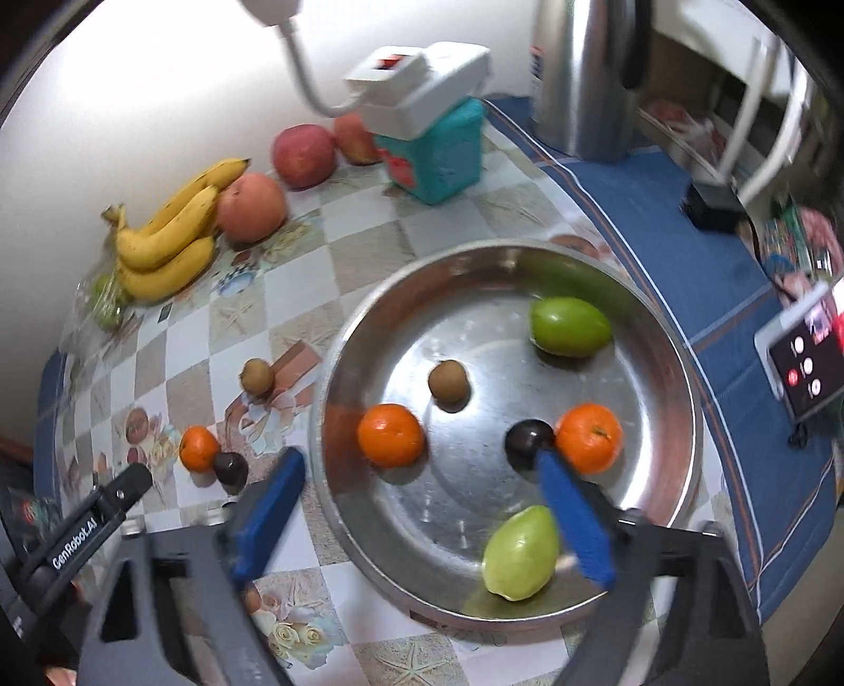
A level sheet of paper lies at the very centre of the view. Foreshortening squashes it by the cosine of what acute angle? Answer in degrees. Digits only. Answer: 25
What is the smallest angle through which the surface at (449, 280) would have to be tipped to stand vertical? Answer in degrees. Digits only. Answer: 33
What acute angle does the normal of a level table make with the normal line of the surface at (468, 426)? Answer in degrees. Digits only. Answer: 0
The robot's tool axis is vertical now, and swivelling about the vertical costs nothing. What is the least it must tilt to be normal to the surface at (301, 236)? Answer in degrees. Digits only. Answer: 0
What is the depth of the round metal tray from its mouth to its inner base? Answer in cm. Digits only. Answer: 3
